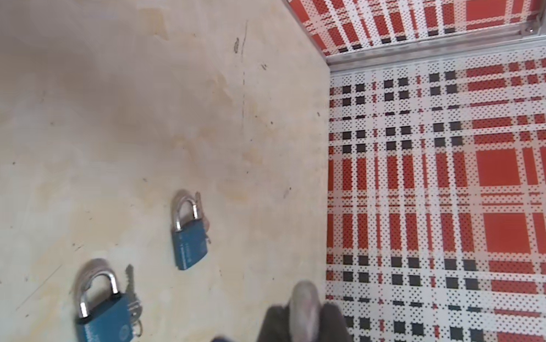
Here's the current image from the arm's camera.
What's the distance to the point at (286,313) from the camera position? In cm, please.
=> 9.3 cm
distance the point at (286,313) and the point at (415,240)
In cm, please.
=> 72.5 cm
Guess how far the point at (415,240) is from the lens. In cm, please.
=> 75.2 cm
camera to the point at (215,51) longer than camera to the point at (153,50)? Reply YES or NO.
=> YES
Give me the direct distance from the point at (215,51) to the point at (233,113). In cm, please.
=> 7.6 cm
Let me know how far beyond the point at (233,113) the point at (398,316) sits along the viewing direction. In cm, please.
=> 27.1 cm
